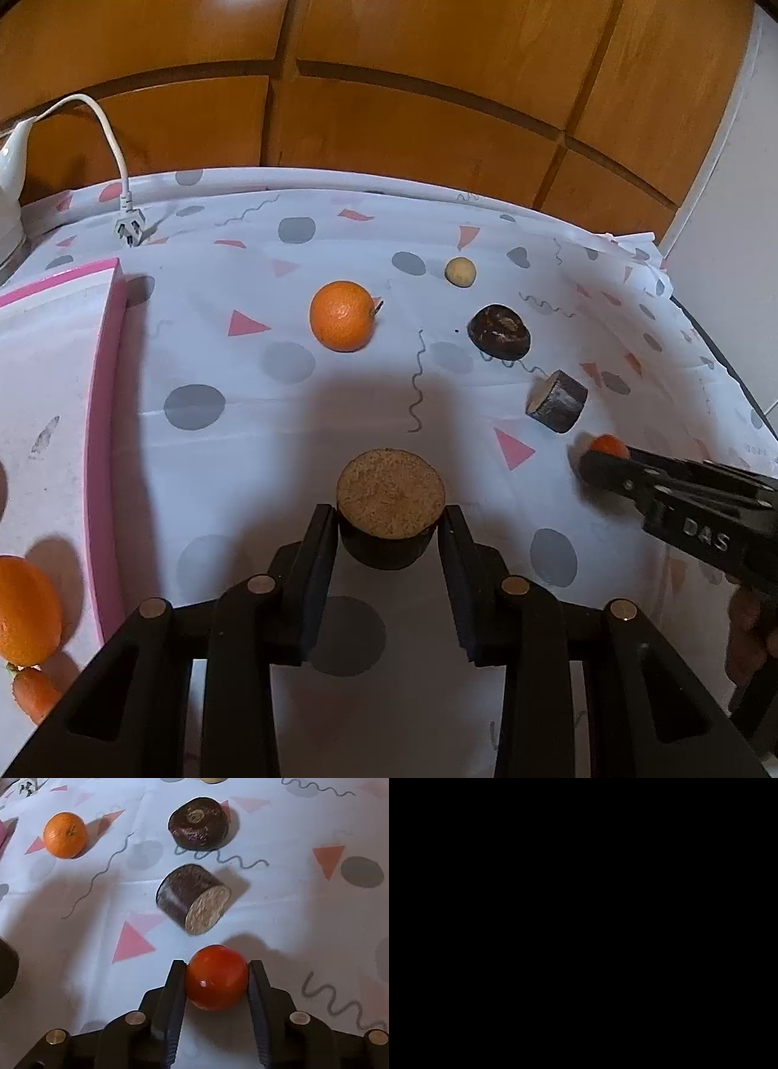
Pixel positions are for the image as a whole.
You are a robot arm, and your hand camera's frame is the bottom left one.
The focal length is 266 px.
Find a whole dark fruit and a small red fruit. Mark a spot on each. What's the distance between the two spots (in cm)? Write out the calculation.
Whole dark fruit: at (198, 829), depth: about 17.1 cm
Small red fruit: at (216, 978), depth: about 10.7 cm
Offset across the image: about 7.9 cm
Depth offset = 17.1 - 10.7 = 6.4 cm
Distance = sqrt(offset across the image^2 + depth offset^2) = sqrt(7.9^2 + 6.4^2) = 10.2 cm
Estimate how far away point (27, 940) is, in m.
0.159
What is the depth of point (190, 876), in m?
0.133
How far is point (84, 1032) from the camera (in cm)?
11.9
